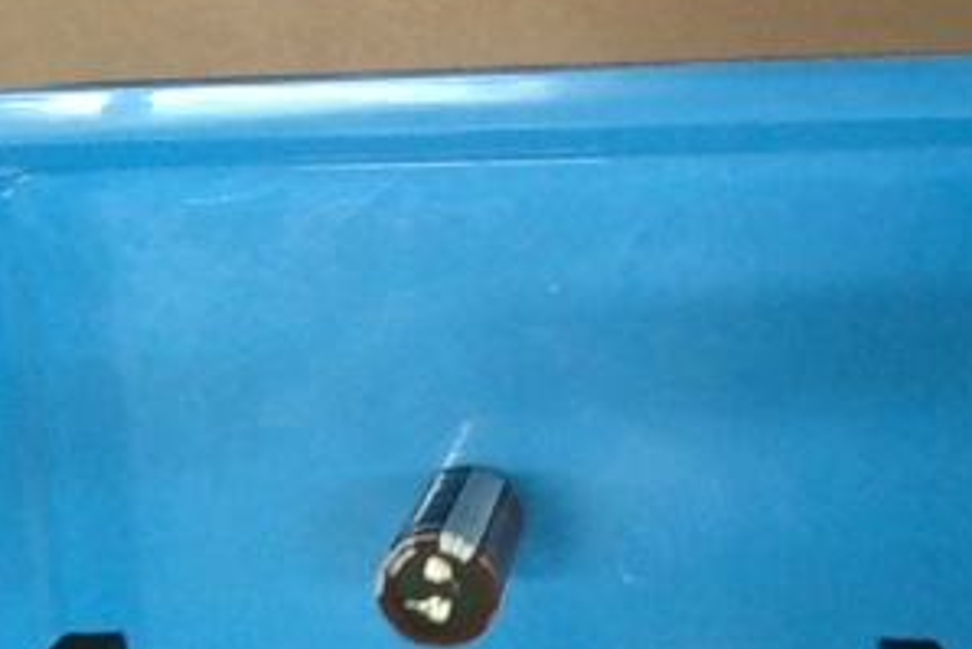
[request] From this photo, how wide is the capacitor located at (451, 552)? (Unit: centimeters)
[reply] ~2.8 centimeters
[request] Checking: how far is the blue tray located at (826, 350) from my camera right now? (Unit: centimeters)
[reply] ~33.1 centimeters
